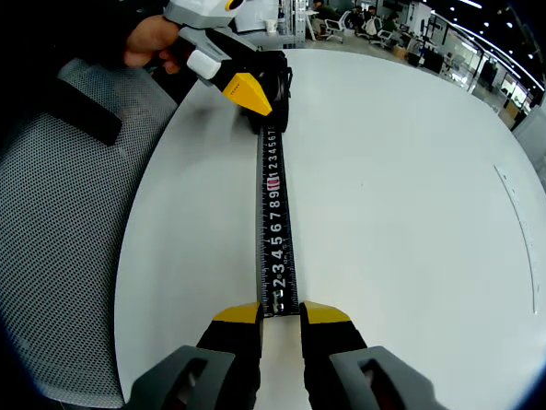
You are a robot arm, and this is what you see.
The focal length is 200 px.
Prompt: what depth is the blade at (x=276, y=216) at
Use cm. Number only.
Response: 14.4

Prompt: depth check: the spot at pixel (x=289, y=132) beyond the spot at pixel (x=307, y=295)? Return a boolean.
Response: True

Prompt: I'd like the distance from the camera to the spot at pixel (x=342, y=93). Use cm. Number only.
Response: 26.4

Prompt: Estimate how far the blade at (x=276, y=216) lies from the spot at pixel (x=307, y=295) in the physical scene. Use cm. Number only.
Response: 6.2

Prompt: Looking at this photo, what's the depth of the spot at pixel (x=276, y=240)? Use cm. Number only.
Response: 13.6

Prompt: Give me the depth of the spot at pixel (x=375, y=309). Use cm. Number only.
Response: 11.7

Prompt: Need depth of the spot at pixel (x=400, y=291) from the camera. Use cm. Number only.
Response: 12.0

